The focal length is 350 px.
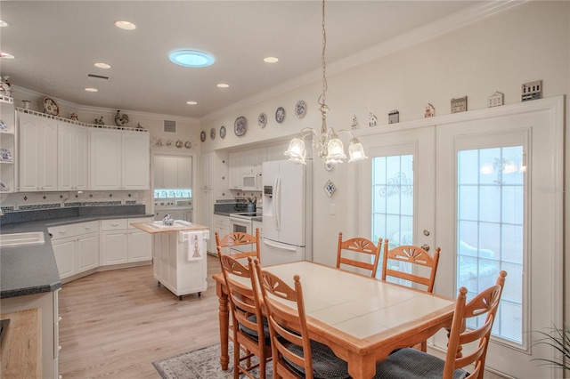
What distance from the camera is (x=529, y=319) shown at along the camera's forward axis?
2.45 m

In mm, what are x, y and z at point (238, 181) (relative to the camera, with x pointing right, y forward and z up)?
(-907, 6691, 147)

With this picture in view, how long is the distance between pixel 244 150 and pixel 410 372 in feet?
17.0

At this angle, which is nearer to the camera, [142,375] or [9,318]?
[9,318]

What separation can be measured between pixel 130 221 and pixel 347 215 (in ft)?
13.1

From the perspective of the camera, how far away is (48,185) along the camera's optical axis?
16.6ft

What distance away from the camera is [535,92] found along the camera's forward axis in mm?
2406

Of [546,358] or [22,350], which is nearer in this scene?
[22,350]

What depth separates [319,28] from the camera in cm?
304

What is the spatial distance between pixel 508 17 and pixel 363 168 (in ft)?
5.68

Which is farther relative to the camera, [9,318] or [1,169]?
[1,169]

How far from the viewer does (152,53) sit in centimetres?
362

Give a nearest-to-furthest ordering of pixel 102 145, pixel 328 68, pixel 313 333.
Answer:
pixel 313 333 → pixel 328 68 → pixel 102 145

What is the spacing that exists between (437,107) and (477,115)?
0.37 metres

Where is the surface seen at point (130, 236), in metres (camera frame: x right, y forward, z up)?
(-2.69, 6.00, -0.81)

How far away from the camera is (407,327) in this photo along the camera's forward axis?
5.35ft

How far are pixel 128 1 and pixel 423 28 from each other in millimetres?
2425

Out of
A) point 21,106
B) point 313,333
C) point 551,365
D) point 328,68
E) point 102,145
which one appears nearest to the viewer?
point 313,333

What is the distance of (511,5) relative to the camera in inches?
98.5

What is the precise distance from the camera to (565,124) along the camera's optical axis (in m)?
2.27

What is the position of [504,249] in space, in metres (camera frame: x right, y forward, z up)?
(1.66, 2.61, -0.45)

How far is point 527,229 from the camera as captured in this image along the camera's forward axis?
96.7 inches

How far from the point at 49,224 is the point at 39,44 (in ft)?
8.27
